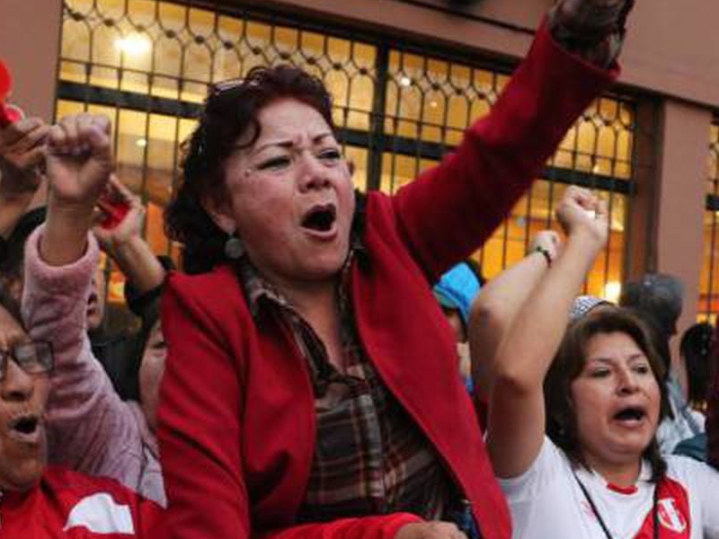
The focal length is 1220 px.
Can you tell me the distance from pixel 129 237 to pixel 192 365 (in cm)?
120

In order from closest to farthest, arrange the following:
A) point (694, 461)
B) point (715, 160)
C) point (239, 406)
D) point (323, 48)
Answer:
point (239, 406), point (694, 461), point (323, 48), point (715, 160)

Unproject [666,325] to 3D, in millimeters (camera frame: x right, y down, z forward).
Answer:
(1188, 220, 4738)

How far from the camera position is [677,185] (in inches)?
346

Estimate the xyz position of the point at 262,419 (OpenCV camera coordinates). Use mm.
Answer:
(-156, 244, 1960)

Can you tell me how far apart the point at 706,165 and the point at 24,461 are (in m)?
7.73

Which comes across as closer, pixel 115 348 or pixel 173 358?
pixel 173 358

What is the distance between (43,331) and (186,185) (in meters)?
0.40

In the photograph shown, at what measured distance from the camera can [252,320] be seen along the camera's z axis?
2.03 m

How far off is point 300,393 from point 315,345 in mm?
103

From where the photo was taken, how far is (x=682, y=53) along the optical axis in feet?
28.9

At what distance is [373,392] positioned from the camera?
6.75ft

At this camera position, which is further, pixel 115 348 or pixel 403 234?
pixel 115 348

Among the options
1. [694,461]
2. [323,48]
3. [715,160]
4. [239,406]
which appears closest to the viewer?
[239,406]

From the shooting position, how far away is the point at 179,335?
2.01m

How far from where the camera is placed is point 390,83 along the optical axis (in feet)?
25.8

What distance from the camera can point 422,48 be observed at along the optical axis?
799cm

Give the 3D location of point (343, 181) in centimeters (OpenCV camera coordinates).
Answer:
(-3, -15, 213)

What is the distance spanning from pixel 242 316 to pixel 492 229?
1.88 ft

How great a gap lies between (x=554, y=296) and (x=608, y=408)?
0.68 metres

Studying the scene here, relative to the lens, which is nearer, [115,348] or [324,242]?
[324,242]

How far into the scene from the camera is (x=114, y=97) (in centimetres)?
679

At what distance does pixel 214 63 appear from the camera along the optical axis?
717 cm
